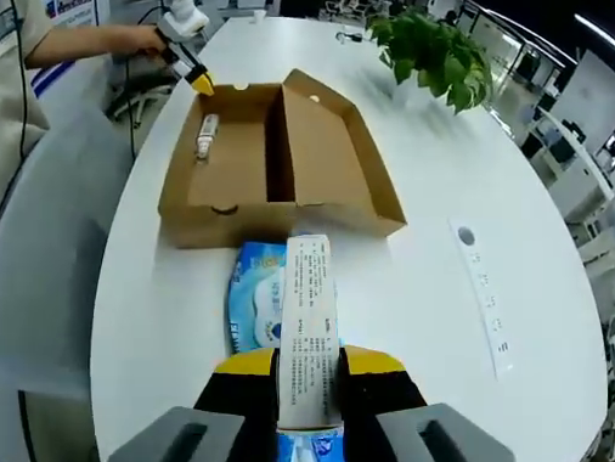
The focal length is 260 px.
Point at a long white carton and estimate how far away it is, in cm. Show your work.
Location: (309, 326)
Edge pixels: (281, 333), (337, 332)
Size in pixels = √((337 - 281)² + (333 - 332)²) = 56 px
True size ≈ 2.6 cm
Distance = focal length × true size / size in pixels = 260 × 2.6 / 56 = 12.1 cm
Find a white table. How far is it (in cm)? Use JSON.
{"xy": [430, 277], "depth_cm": 34.9}
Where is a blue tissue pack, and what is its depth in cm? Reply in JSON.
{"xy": [260, 308], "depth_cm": 25.1}
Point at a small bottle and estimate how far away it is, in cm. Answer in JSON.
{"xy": [207, 136], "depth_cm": 39.3}
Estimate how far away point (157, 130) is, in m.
0.434
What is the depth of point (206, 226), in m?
0.276
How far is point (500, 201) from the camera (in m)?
0.487
